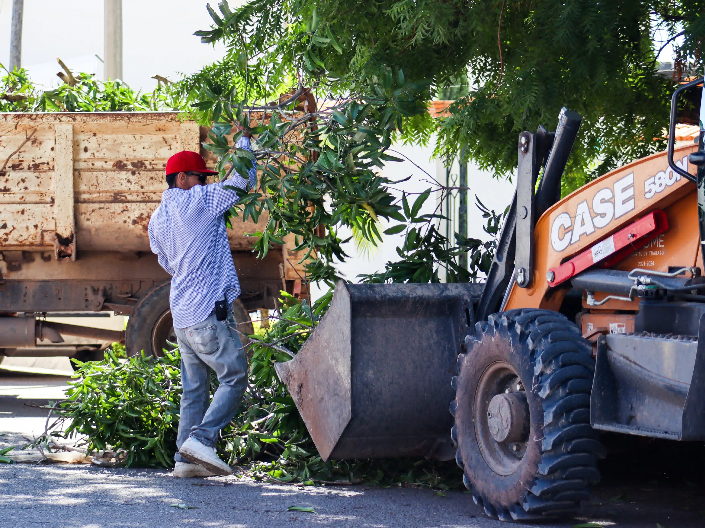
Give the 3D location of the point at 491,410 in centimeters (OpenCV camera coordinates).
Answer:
(68, 71, 874)

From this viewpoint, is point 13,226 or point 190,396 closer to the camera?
point 190,396

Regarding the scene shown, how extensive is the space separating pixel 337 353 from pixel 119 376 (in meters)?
3.02

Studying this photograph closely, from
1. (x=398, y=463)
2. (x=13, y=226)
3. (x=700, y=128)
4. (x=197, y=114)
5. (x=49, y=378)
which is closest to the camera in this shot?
(x=700, y=128)

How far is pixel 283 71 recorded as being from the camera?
1250cm

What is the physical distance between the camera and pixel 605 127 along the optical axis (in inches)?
491

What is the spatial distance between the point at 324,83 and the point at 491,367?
12.9 ft

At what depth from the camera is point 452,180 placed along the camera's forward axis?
19.0 meters

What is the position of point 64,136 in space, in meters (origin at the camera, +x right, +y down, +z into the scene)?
(-2.59, -1.15, 16.17)

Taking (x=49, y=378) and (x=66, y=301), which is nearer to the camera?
(x=66, y=301)

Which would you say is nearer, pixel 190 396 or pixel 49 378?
pixel 190 396

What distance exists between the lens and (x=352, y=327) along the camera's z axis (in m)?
9.74

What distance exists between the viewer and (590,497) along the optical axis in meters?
8.14

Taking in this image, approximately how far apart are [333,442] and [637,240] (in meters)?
2.32

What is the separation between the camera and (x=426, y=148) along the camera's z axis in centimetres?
2167

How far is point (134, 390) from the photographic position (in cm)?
1221

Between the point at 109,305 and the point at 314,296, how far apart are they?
12.4 ft

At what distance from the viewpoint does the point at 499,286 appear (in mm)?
9991

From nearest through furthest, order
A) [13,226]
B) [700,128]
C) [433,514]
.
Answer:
[700,128], [433,514], [13,226]

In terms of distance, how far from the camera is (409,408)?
32.2ft

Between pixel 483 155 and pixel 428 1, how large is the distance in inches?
94.2

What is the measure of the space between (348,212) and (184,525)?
3.12 metres

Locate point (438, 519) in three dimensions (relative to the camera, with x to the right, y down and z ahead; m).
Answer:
(0.42, 1.26, 8.85)
